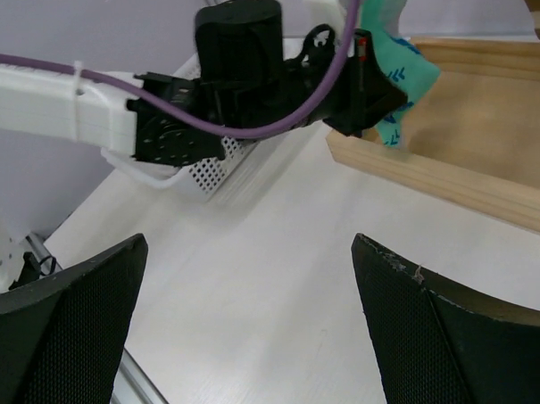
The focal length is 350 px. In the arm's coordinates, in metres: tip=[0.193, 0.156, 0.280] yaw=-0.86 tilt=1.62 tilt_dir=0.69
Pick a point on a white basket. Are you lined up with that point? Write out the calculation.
White basket: pixel (198, 180)
Spot straight below the gripper: (366, 391)
Error right in the image ≈ -0.183 m
Error up in the image ≈ 0.300 m
Image right, in the arm's axes = (cos(yaw), sin(yaw)) = (cos(-0.86), sin(-0.86)) = (0.652, -0.758)
Image up, in the arm's axes = (-sin(yaw), cos(yaw)) = (0.758, 0.652)
Move = error right · image right + error up · image up = -0.183 · (0.652, -0.758) + 0.300 · (0.758, 0.652) = (0.108, 0.334) m
New position = tip + move = (0.193, 0.156) + (0.108, 0.334) = (0.301, 0.490) m
Length of the move = √(0.108² + 0.334²) = 0.351 m
Lined up (within 0.02 m)? 0.351 ≥ 0.02, so no
